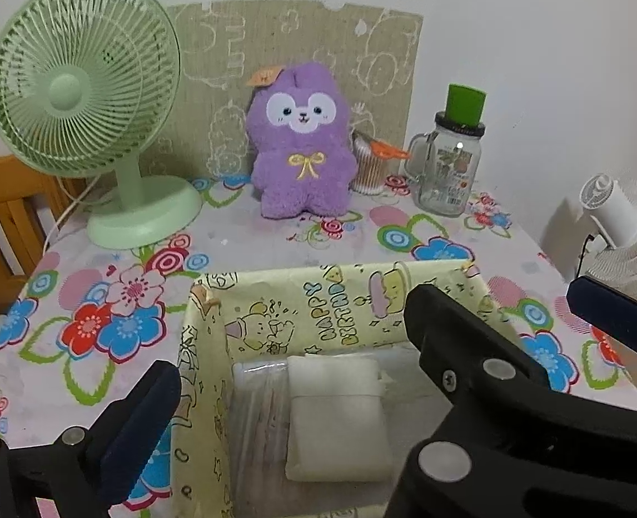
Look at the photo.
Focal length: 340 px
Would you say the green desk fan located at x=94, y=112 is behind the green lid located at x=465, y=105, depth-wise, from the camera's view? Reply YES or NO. NO.
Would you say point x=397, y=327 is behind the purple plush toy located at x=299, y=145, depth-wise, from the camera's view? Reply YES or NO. NO.
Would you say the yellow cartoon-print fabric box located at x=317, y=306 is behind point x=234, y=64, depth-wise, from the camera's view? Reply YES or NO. NO.
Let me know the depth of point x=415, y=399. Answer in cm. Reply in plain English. The camera is separated from point x=415, y=399 by 24 centimeters.
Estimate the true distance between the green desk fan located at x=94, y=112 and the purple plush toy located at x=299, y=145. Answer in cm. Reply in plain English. The actual distance between the green desk fan located at x=94, y=112 and the purple plush toy located at x=299, y=145 is close to 24 centimeters.
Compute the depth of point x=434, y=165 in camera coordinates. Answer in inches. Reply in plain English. The camera sees point x=434, y=165 at a depth of 17 inches.
